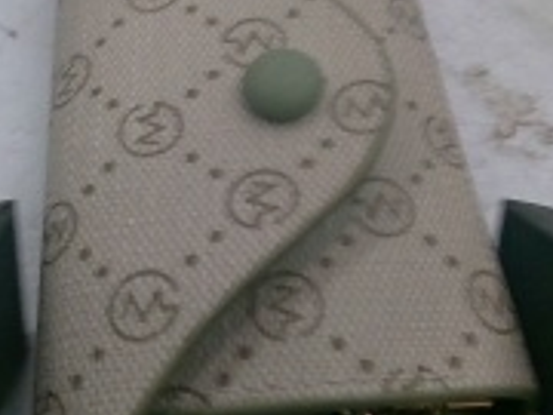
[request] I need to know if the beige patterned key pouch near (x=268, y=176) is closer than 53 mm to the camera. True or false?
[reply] False.
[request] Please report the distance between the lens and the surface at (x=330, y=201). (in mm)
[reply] About 80 mm.
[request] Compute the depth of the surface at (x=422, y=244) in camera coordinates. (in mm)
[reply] About 86 mm.
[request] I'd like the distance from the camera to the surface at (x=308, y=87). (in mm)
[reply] About 86 mm.
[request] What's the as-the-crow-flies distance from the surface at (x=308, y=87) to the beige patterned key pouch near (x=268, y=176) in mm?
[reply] About 14 mm.
